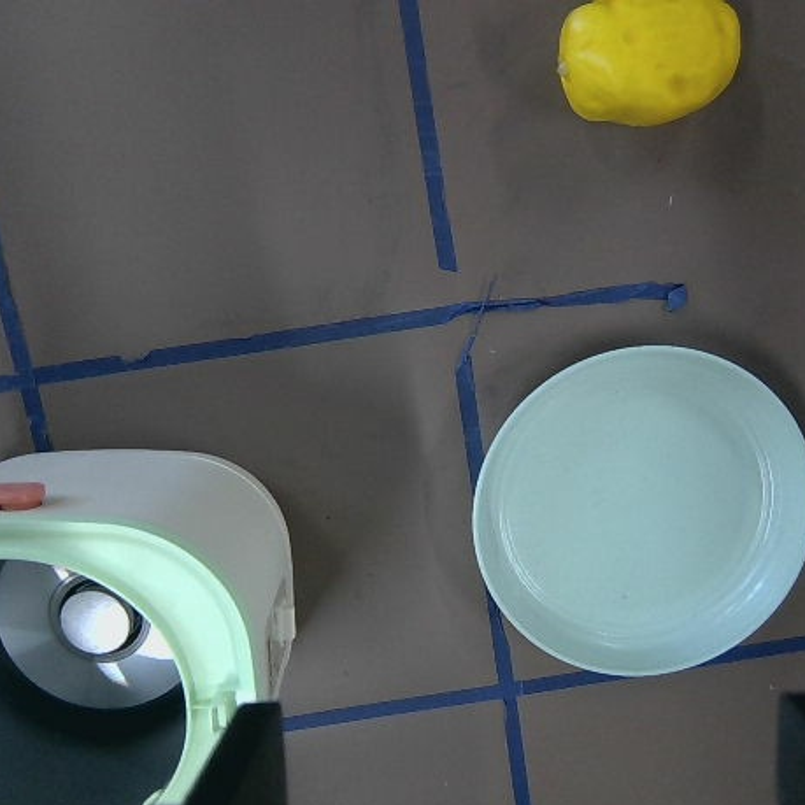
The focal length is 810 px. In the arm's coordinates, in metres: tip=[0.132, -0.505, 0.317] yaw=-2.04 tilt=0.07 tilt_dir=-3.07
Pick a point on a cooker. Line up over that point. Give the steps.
Cooker: pixel (74, 632)
Going straight down, the gripper lands at: (467, 437)
Error right in the image ≈ -0.207 m
Error up in the image ≈ -0.088 m
Image right, in the arm's axes = (cos(yaw), sin(yaw)) = (cos(-2.04), sin(-2.04)) = (-0.452, -0.892)
Image up, in the arm's axes = (-sin(yaw), cos(yaw)) = (0.892, -0.452)
Move = error right · image right + error up · image up = -0.207 · (-0.452, -0.892) + (-0.088) · (0.892, -0.452) = (0.015, 0.224) m
New position = tip + move = (0.132, -0.505) + (0.015, 0.224) = (0.147, -0.281) m
Distance to move = √(0.015² + 0.224²) = 0.225 m
Lined up already (within 0.02 m)? 0.225 ≥ 0.02, so no
